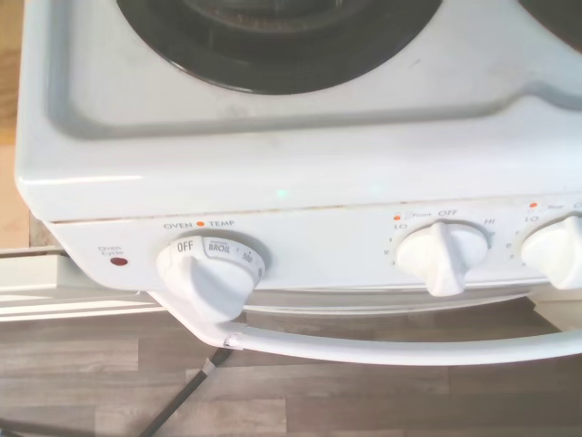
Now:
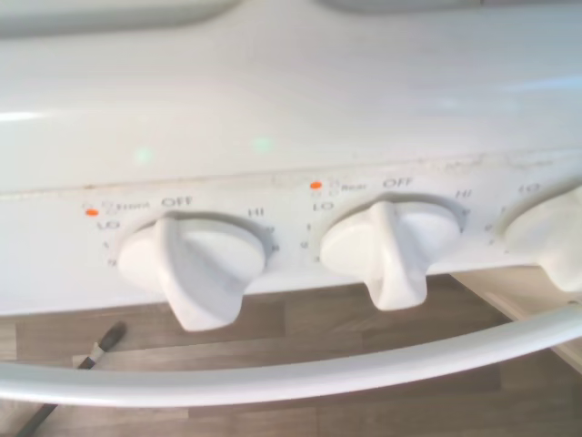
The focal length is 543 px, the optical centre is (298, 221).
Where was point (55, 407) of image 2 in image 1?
[170, 415]
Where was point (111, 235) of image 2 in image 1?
[398, 233]
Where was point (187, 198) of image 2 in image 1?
[454, 210]
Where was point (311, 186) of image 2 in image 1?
[530, 205]
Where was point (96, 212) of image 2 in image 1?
[399, 218]
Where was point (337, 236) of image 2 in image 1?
[539, 238]
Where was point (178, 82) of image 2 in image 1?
[476, 145]
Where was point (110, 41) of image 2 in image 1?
[440, 124]
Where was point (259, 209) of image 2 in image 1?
[492, 220]
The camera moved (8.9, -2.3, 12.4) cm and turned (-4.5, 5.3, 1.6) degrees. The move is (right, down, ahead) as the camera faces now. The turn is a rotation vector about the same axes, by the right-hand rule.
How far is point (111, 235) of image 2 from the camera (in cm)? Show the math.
In image 1: (398, 233)
Lens distortion: small
Corrected for the turn = (398, 233) rotated by (4.5, -5.3, -1.6) degrees = (347, 188)
Shift in x = 347 − 111 = 236 px
Pixels from centre = 347 − 298 = 49 px
Depth = (focal length × move right − pixels from centre × move ahead) ÷ shift = (543 × 8.9 − 49 × 12.4) ÷ 236 = (4832.7 − 607.6) ÷ 236 = 4225.1 ÷ 236 = 17.9 cm
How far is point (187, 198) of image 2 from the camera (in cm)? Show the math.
In image 1: (454, 210)
Lens distortion: small
Corrected for the turn = (454, 210) rotated by (4.5, -5.3, -1.6) degrees = (401, 164)
Shift in x = 401 − 187 = 214 px
Pixels from centre = 401 − 298 = 103 px
Depth = (focal length × move right − pixels from centre × move ahead) ÷ shift = (543 × 8.9 − 103 × 12.4) ÷ 214 = (4832.7 − 1277.2) ÷ 214 = 3555.5 ÷ 214 = 16.6 cm
